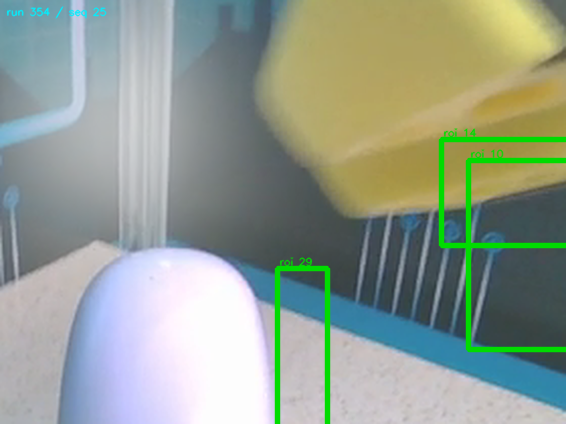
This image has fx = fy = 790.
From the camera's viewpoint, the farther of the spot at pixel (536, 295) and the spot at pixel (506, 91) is the spot at pixel (536, 295).
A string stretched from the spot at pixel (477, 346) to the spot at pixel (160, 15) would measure 42.8 centimetres.
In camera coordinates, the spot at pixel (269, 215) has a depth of 79.8 centimetres.
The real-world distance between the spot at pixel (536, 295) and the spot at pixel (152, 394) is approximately 65.9 centimetres.
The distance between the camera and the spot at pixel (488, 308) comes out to 70.8 centimetres.
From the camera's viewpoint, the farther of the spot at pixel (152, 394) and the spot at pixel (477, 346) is the spot at pixel (477, 346).
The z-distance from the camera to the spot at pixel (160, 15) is 77.1 centimetres.
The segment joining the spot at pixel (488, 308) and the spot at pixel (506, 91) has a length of 63.5 centimetres.
